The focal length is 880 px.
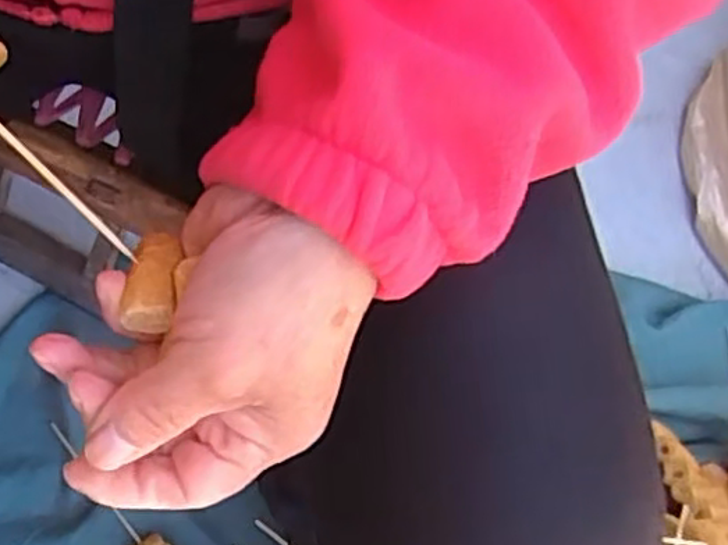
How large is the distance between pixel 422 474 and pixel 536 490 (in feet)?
0.134

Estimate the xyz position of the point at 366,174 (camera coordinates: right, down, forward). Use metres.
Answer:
(-0.001, -0.028, 0.261)

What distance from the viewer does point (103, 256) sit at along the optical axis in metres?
0.701

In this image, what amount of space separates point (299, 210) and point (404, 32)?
0.060 m

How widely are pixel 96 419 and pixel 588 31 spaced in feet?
0.630

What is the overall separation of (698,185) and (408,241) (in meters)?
0.693

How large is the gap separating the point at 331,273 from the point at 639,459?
0.486ft

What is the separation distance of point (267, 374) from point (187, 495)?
0.188ft

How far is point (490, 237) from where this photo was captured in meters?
0.286

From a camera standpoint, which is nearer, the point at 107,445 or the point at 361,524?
the point at 107,445

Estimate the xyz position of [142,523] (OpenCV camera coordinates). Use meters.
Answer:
(-0.177, 0.202, 0.679)

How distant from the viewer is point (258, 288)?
0.256 metres

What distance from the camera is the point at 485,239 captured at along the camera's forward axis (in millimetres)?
286

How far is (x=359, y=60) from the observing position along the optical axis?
0.260 meters

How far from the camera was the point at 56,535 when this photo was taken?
673mm

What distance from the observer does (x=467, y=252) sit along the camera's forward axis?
28.5 cm

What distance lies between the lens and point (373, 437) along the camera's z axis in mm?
359

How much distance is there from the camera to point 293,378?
26.9 cm

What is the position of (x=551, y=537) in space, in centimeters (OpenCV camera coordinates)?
(6.0, 9.0, 31.9)
